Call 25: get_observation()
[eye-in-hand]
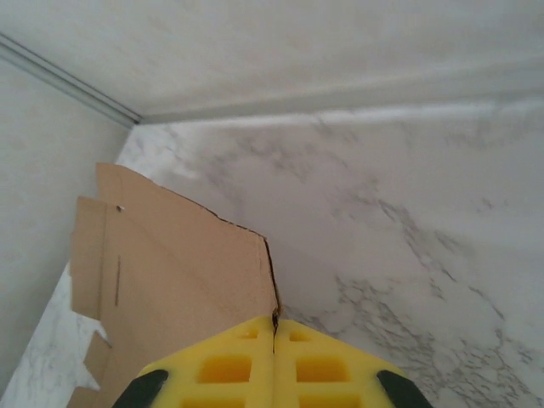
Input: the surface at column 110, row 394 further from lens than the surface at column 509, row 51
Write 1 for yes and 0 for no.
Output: 1
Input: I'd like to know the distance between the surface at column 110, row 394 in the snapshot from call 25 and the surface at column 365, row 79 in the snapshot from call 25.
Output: Roughly 0.404 m.
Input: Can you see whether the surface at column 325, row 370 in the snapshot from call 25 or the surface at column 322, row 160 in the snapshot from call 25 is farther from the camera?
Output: The surface at column 322, row 160 in the snapshot from call 25.
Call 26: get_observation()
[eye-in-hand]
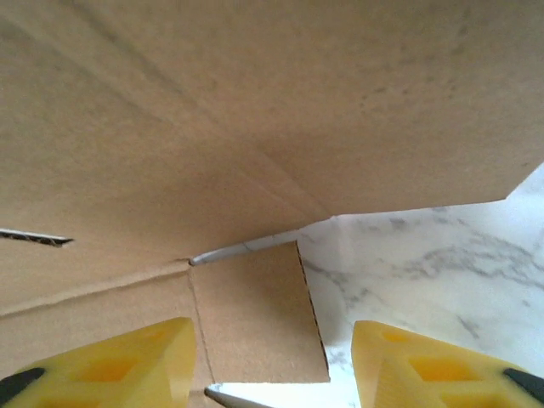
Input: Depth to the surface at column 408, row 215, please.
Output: Roughly 0.106 m.
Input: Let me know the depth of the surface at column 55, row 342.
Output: Roughly 0.149 m.
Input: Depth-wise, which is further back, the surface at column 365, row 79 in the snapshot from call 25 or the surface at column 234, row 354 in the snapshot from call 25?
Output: The surface at column 365, row 79 in the snapshot from call 25.
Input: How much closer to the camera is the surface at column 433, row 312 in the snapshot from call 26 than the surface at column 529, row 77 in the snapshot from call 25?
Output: 0.086 m.
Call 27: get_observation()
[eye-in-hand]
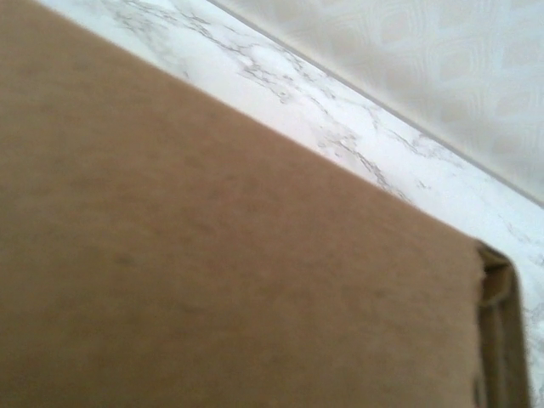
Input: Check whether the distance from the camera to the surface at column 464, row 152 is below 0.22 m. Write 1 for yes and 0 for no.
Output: 0
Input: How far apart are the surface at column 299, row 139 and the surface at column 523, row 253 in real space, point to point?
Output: Roughly 0.218 m.
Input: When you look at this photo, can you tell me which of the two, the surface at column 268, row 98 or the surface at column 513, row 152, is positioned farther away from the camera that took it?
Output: The surface at column 513, row 152.
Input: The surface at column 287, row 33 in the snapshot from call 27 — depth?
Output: Roughly 0.323 m.
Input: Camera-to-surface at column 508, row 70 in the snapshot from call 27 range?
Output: Roughly 0.281 m.
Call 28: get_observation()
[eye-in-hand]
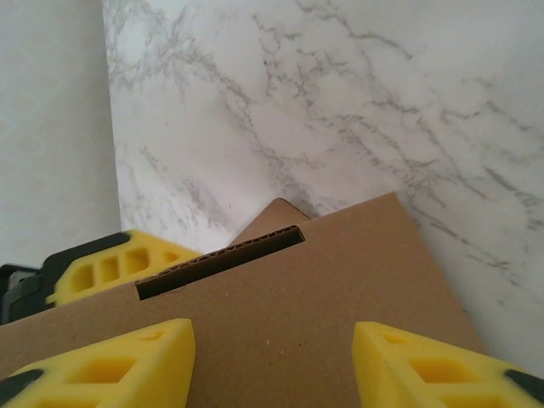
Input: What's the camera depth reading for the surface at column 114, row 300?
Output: Roughly 0.103 m.
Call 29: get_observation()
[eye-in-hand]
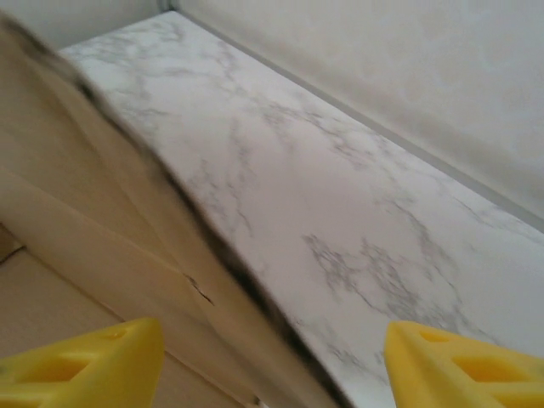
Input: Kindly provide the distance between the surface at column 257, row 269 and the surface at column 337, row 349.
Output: Roughly 0.094 m.
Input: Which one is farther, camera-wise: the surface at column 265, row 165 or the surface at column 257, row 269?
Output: The surface at column 265, row 165.
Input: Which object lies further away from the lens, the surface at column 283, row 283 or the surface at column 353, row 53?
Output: The surface at column 353, row 53.
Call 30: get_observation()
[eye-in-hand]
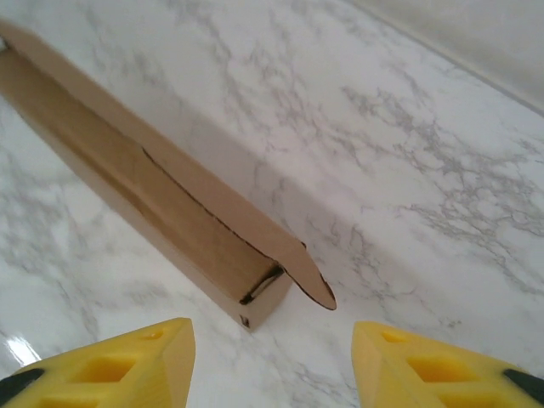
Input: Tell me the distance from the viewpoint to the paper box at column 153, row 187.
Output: Roughly 0.205 m.
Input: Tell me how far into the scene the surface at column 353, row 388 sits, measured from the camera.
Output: Roughly 0.313 m.
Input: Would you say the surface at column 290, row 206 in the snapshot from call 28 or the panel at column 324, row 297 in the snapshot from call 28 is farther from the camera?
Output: The surface at column 290, row 206 in the snapshot from call 28.
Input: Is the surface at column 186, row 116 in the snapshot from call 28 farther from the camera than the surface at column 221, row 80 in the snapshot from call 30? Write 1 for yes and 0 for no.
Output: 0
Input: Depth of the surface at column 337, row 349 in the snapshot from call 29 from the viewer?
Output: Roughly 0.253 m.
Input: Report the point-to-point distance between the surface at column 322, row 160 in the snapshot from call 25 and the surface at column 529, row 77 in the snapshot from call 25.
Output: Roughly 0.138 m.
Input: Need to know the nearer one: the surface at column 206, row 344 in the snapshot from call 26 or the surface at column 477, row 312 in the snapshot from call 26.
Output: The surface at column 477, row 312 in the snapshot from call 26.
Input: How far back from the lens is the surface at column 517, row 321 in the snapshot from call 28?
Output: Roughly 0.124 m.
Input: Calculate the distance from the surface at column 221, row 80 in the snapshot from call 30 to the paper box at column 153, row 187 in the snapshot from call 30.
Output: Roughly 0.317 m.
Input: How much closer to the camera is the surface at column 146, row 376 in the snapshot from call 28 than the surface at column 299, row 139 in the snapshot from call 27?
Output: 0.197 m.
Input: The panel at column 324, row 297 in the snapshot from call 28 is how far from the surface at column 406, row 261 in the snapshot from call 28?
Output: Roughly 0.039 m.
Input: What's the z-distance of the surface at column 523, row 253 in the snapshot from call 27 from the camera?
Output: Roughly 0.287 m.
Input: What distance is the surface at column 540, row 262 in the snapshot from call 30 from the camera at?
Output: Roughly 0.380 m.
